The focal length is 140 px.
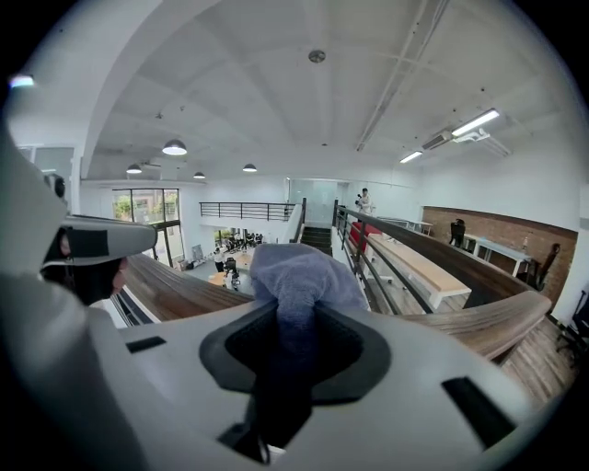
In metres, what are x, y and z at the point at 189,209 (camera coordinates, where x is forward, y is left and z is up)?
(6.799, 6.042, 1.313)

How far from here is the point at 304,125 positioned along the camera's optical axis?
12.941ft

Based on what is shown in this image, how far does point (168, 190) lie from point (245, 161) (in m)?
4.406

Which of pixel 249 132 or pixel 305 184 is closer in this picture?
pixel 249 132

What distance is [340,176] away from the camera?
5732 mm

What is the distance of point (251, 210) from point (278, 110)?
4814 millimetres

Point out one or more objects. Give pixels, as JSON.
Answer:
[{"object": "blue cloth", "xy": [304, 276]}]

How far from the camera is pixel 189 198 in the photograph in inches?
263.48

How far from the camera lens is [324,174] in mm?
5882

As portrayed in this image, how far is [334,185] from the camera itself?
7458 mm

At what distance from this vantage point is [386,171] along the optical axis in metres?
5.108

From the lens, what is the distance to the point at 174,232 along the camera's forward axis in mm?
6238

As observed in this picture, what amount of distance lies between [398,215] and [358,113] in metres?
4.542

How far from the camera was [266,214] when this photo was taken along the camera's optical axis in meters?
6.938

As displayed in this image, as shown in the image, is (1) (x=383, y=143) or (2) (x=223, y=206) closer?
(1) (x=383, y=143)

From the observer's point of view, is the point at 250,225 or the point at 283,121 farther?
the point at 250,225

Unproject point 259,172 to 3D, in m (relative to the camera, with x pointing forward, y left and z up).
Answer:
(6.343, 1.685, 2.903)

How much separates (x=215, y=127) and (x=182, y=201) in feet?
15.880
